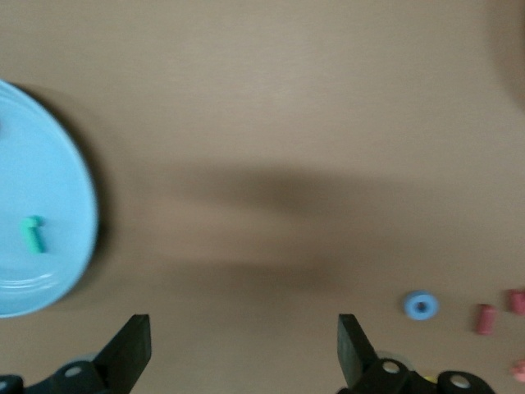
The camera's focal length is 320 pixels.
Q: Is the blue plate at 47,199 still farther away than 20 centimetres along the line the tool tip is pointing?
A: no
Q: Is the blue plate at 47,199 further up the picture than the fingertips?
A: Yes.
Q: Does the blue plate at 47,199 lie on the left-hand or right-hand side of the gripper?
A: I'm going with left.
